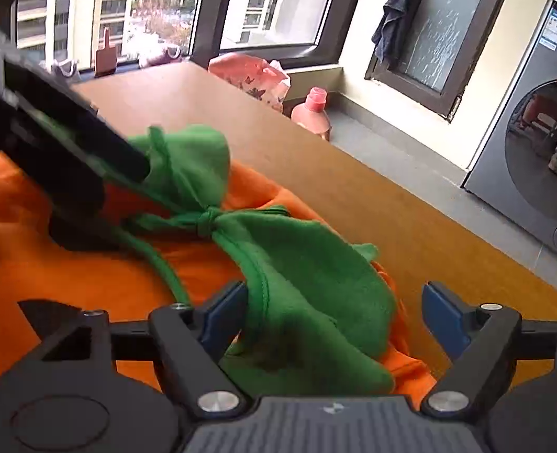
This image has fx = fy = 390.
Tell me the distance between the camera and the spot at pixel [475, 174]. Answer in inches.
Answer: 54.4 in
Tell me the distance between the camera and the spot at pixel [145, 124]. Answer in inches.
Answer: 14.8 in
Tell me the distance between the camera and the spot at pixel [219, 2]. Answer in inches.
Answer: 43.3 in
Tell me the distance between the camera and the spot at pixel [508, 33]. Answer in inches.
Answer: 44.5 in
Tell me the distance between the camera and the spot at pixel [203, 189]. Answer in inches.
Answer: 9.0 in
